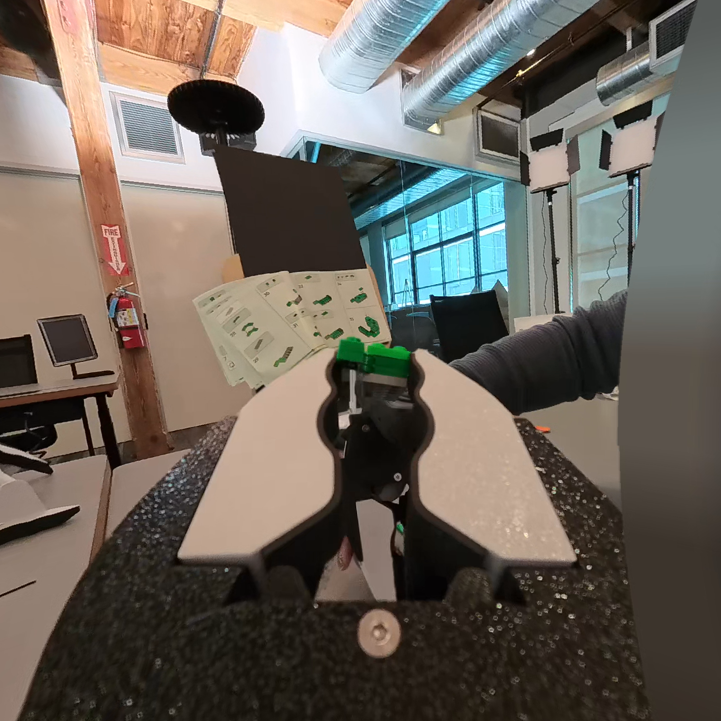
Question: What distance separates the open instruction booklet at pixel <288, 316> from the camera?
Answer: Approximately 0.68 metres.

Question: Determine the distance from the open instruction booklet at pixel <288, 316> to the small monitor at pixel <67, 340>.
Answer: Approximately 2.63 metres.

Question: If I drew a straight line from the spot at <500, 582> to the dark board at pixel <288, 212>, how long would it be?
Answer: Approximately 0.83 metres.

